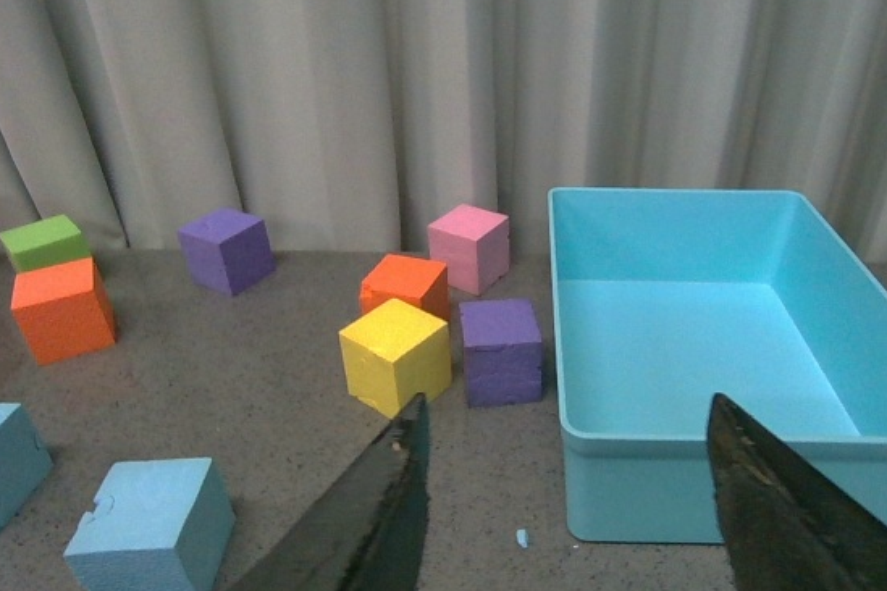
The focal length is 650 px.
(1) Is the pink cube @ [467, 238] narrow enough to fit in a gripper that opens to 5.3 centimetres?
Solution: no
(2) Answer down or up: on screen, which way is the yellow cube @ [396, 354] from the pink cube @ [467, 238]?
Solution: down
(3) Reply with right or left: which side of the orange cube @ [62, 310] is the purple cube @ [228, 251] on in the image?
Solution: right
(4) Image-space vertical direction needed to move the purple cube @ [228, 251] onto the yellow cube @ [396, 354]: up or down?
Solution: down
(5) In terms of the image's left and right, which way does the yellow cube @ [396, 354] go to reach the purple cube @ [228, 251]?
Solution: left
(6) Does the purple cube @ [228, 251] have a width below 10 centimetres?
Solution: yes
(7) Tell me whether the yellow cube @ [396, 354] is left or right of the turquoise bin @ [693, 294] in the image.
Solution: left
